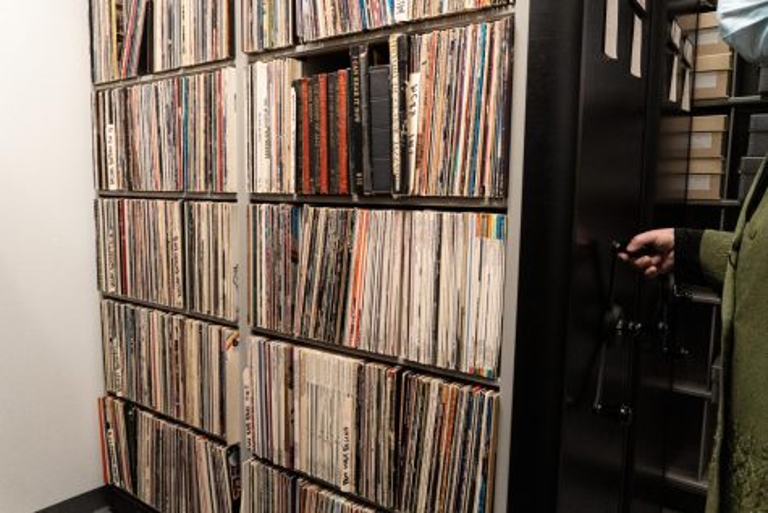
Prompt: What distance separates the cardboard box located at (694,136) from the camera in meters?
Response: 2.28 meters

